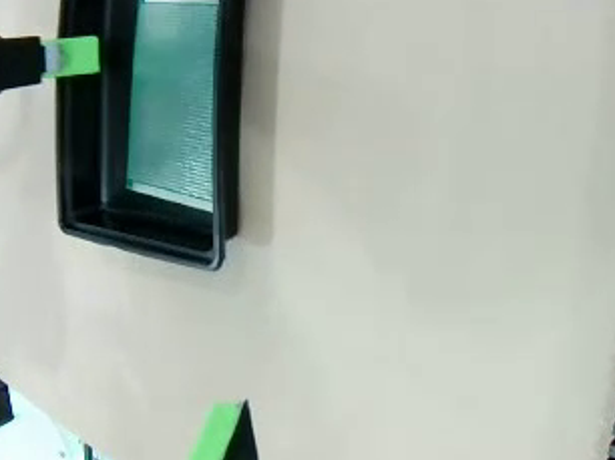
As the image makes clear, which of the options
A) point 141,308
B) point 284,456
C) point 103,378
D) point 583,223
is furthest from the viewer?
point 103,378

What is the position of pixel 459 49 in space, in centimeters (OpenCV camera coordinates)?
(6.1, -7.4, 28.3)

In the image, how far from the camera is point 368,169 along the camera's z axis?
1.067 ft

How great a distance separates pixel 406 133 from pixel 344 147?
1.41 inches

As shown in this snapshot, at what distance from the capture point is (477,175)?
28.7cm

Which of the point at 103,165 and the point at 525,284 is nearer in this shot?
the point at 525,284

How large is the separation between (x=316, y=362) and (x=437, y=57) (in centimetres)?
16.7

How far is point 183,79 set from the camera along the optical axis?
40.5cm

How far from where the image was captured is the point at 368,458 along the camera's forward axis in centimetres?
35.4

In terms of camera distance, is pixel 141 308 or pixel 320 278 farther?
pixel 141 308

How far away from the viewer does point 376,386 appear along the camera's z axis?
0.342 metres

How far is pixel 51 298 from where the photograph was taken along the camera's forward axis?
573 millimetres

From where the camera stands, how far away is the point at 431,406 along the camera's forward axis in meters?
0.322

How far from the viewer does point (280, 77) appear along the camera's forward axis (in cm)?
35.5

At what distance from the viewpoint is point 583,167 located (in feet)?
0.835

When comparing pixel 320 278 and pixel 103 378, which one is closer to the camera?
pixel 320 278

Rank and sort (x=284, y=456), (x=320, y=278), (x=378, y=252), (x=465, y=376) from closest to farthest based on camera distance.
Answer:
(x=465, y=376)
(x=378, y=252)
(x=320, y=278)
(x=284, y=456)

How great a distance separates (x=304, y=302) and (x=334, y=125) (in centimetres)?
9.2

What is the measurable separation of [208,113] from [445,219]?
161 millimetres

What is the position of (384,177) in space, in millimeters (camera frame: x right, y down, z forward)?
(34, -23, 320)

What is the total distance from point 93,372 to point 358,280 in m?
0.293

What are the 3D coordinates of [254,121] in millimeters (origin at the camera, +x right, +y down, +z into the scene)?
(-28, -56, 372)

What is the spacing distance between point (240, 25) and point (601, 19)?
0.192 meters
